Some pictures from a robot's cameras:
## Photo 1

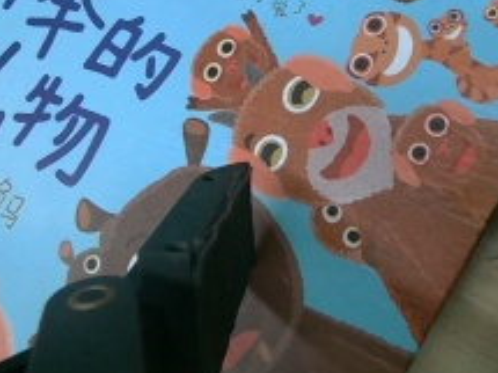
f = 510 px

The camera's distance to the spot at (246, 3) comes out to 129 mm.
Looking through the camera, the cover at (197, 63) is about 132 mm away.
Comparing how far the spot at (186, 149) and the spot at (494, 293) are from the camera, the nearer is the spot at (494, 293).
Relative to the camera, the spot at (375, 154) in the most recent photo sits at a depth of 109 mm.
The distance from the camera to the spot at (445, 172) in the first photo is 103 mm.
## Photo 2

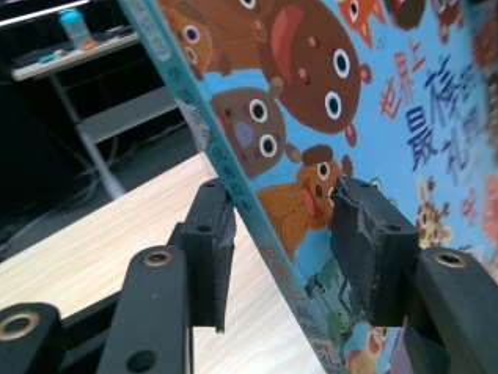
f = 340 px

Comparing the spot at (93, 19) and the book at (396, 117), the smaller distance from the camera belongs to the book at (396, 117).
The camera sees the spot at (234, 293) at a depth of 297 mm.
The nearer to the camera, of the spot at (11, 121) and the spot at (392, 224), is the spot at (392, 224).
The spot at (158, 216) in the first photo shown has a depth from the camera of 129 mm.
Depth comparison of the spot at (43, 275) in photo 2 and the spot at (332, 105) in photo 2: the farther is the spot at (43, 275) in photo 2.
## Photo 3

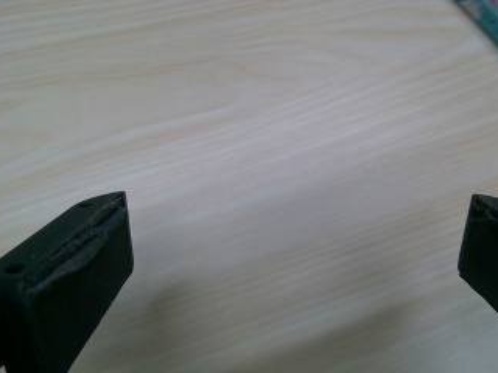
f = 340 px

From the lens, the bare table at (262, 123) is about 140 mm away.
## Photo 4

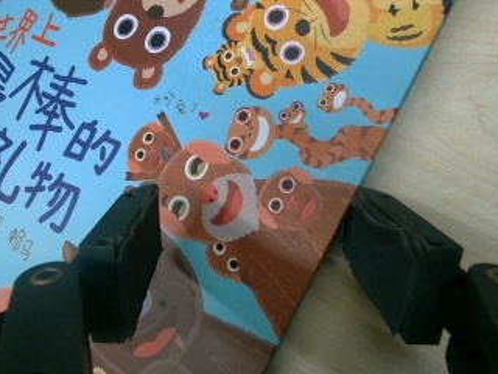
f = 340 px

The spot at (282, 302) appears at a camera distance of 103 mm.
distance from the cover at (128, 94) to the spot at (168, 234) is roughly 60 mm
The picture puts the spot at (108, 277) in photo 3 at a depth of 77 mm.
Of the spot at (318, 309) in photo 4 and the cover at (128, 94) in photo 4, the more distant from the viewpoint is the cover at (128, 94) in photo 4.
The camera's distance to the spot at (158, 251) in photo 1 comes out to 71 mm.
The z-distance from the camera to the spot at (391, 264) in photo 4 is 73 mm.
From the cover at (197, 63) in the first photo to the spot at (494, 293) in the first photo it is 90 mm.
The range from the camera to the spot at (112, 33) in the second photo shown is 1692 mm.
